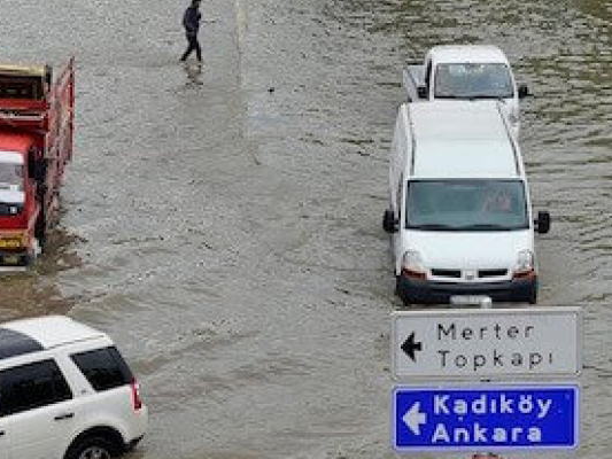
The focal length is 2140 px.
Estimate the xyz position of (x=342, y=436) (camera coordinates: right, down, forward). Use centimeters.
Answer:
(33, 187, 1941)

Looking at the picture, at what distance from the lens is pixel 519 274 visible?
919 inches

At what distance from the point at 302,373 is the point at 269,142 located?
11.6 meters

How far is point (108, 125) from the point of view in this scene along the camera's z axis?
33953 millimetres

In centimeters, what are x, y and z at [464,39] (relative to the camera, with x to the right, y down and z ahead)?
(304, -365, 4141)

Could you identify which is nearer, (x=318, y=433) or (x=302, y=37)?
(x=318, y=433)

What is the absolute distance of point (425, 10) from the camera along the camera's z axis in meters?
44.7

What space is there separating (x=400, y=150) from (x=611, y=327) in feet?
14.4

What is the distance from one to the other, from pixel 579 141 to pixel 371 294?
903cm

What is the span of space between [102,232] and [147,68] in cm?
1166

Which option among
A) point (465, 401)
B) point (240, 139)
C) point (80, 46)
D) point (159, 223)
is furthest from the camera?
point (80, 46)

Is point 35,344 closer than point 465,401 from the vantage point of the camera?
No

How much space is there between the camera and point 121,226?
27653 mm

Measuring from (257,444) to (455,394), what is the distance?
9.22 m

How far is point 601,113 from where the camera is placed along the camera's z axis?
3489 cm

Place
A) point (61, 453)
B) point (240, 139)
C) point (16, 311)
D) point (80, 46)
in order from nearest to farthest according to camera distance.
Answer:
point (61, 453) < point (16, 311) < point (240, 139) < point (80, 46)

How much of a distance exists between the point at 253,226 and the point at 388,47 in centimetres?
1352

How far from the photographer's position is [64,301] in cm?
2413

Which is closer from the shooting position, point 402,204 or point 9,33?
point 402,204

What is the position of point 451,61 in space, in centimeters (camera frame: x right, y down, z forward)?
(228, -263, 3371)

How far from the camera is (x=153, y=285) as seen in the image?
24.9 meters

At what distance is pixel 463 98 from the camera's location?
32.9m

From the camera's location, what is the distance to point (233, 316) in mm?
23676
